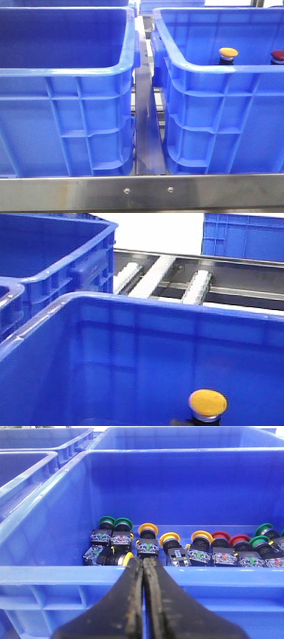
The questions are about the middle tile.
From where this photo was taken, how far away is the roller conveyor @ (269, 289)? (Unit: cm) 104.3 cm
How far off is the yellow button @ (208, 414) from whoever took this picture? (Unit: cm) 42.6 cm
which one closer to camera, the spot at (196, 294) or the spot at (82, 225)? the spot at (82, 225)
